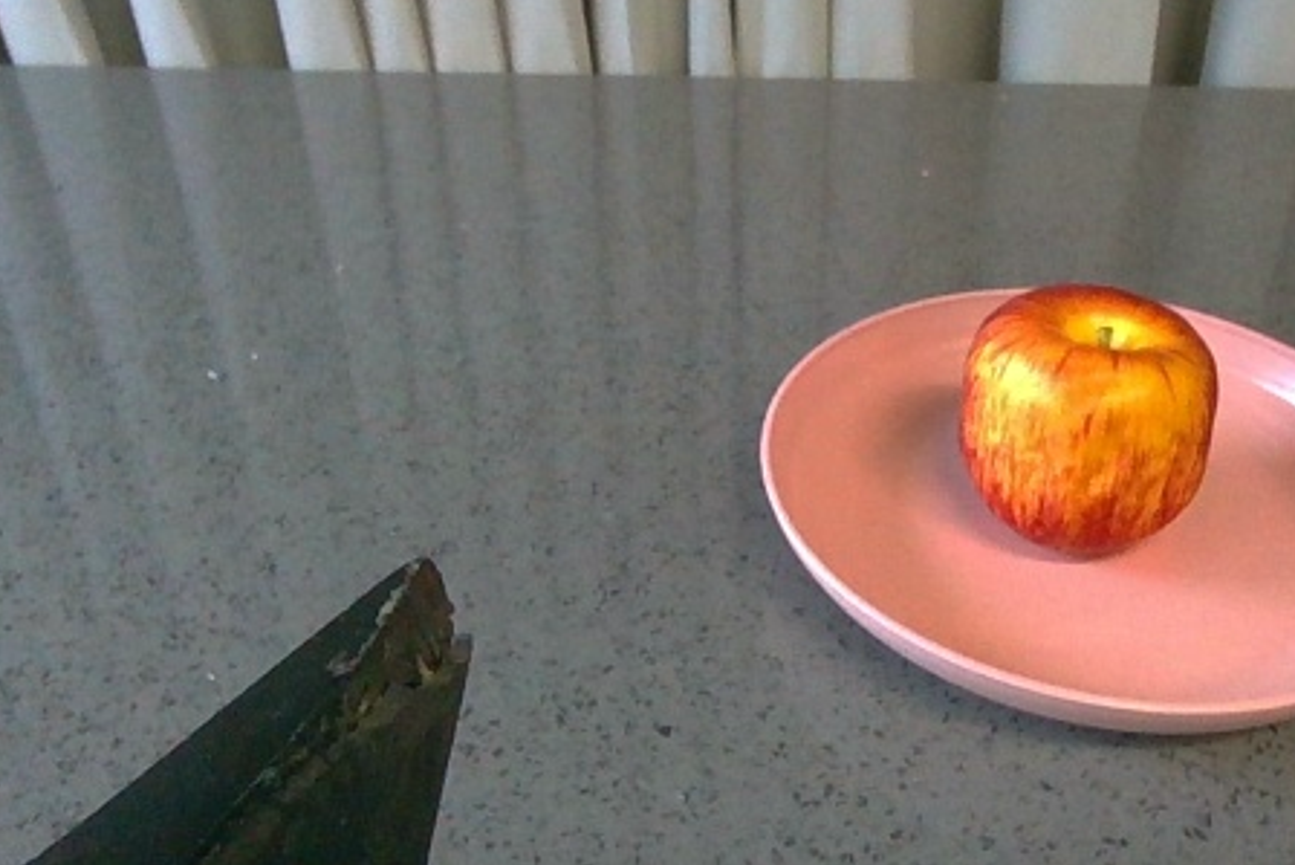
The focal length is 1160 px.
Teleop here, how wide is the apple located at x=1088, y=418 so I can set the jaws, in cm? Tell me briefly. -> To fit around the apple located at x=1088, y=418, the fingers should spread 6.5cm.
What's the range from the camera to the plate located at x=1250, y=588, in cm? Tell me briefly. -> The range from the camera to the plate located at x=1250, y=588 is 31.7cm.
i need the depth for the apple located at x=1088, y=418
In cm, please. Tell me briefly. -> From the viewpoint of this photo, the apple located at x=1088, y=418 is 29.2cm away.
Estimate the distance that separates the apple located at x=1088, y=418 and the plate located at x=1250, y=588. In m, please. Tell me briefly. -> Straight-line distance, the apple located at x=1088, y=418 to the plate located at x=1250, y=588: 0.075m.
